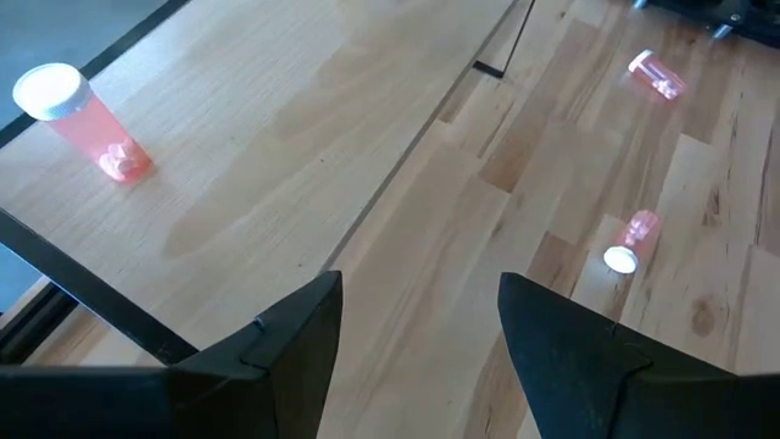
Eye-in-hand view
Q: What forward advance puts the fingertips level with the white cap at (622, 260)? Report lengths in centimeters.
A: 21.7 centimeters
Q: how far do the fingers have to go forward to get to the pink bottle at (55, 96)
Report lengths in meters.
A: 0.075 meters
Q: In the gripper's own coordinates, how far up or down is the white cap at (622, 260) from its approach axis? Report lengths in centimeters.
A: 9.3 centimeters down
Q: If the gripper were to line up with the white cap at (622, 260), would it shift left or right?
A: Right
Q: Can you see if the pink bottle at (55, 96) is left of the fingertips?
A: Yes
